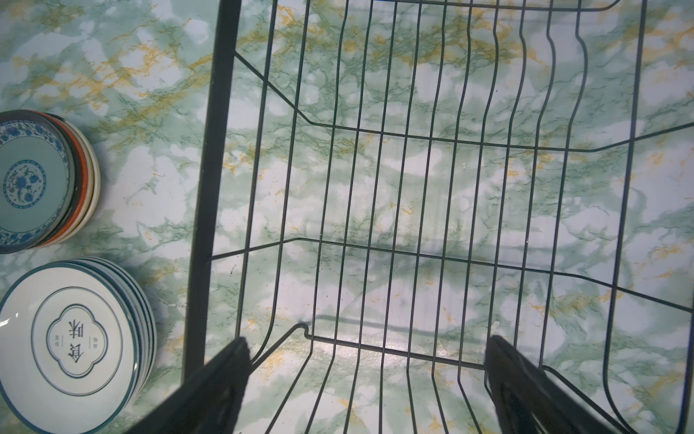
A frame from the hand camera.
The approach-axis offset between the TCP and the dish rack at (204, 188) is 65 mm.
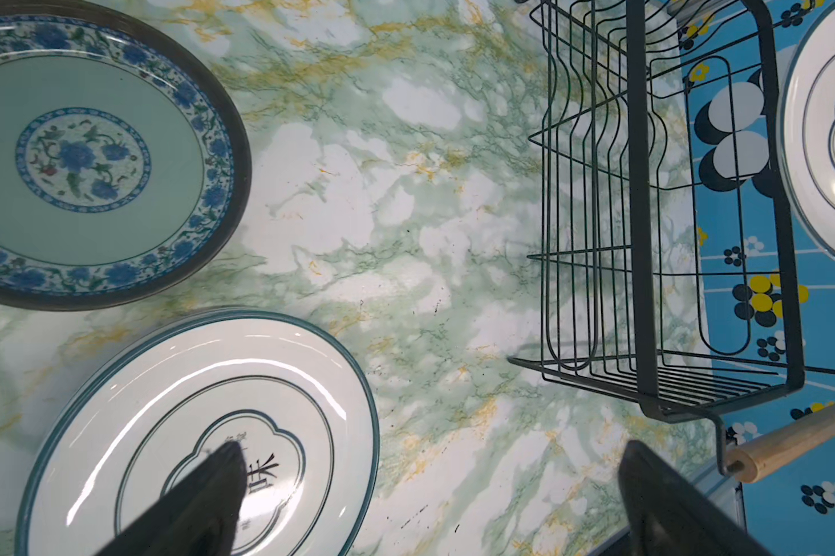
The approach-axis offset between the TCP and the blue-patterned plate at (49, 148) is 133 mm.
